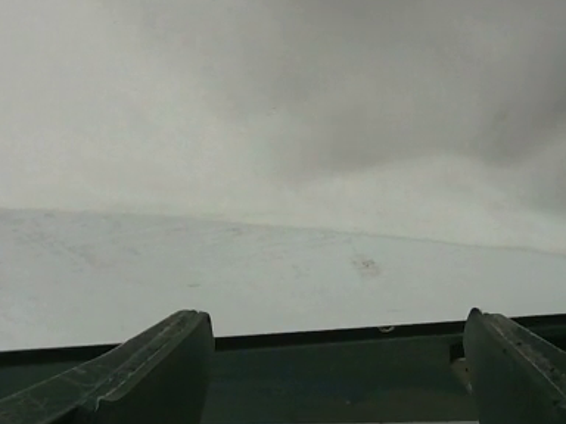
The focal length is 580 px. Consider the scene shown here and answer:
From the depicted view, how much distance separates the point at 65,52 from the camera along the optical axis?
0.17 meters

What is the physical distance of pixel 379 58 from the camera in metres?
0.15

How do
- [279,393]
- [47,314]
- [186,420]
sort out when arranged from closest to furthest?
1. [186,420]
2. [47,314]
3. [279,393]

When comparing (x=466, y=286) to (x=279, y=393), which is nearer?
(x=466, y=286)

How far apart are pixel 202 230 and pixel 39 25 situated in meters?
0.10

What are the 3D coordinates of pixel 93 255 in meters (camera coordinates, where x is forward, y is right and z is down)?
(0.269, -0.084, 0.020)

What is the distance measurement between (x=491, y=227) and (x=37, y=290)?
0.23 m

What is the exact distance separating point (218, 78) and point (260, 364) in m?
0.22

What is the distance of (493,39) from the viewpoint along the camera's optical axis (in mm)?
142

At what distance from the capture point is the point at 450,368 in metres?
0.31

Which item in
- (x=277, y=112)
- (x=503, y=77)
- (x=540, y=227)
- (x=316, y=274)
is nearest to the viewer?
(x=503, y=77)

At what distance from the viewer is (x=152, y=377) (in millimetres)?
106

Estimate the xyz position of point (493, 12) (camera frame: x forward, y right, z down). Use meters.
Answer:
(0.136, 0.050, -0.048)

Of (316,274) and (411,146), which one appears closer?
(411,146)

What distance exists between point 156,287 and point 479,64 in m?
0.19

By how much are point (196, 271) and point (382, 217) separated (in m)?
0.10

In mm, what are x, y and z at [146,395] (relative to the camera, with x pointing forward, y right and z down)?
(104, -24, 33)

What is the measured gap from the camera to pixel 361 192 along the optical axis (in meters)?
0.20

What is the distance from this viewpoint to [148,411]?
0.10 meters

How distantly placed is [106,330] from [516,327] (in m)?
0.27

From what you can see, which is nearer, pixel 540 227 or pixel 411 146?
pixel 411 146

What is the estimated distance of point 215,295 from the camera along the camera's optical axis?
11.13 inches

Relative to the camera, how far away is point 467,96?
15.7cm
